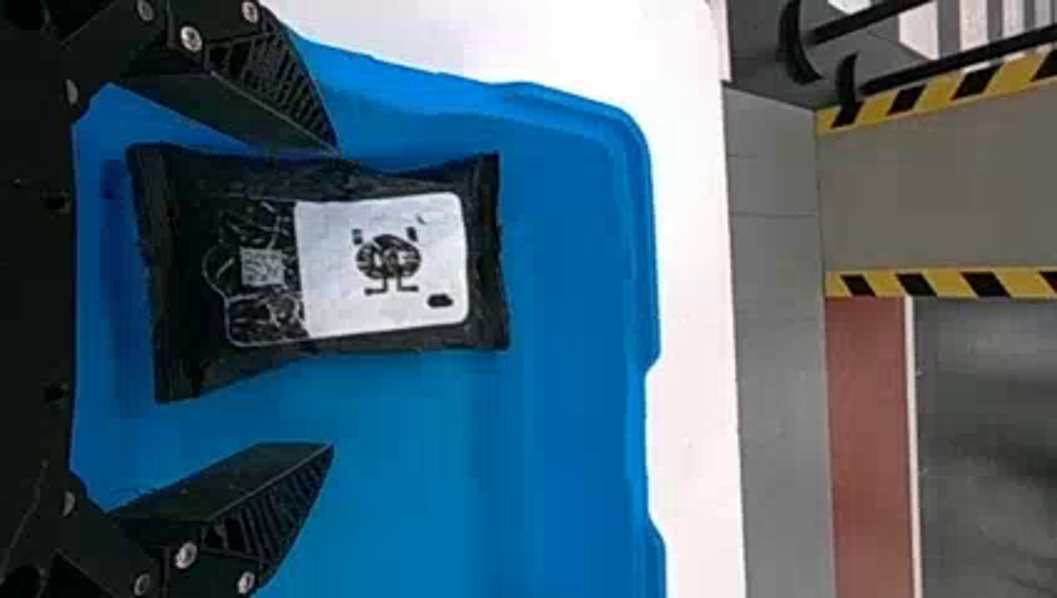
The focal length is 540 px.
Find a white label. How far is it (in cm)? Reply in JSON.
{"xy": [380, 245], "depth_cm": 21.2}
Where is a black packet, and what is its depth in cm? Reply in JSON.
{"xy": [310, 260], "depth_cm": 19.9}
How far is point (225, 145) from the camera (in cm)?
20.8
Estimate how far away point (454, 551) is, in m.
0.281
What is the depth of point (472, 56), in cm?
28.7
